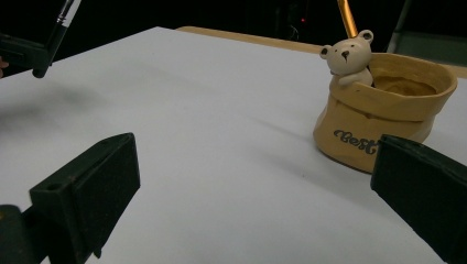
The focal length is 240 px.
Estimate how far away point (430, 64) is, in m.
0.178
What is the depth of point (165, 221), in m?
0.181
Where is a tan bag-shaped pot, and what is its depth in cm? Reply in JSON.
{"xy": [380, 118], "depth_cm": 16.3}
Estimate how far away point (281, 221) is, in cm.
17.2
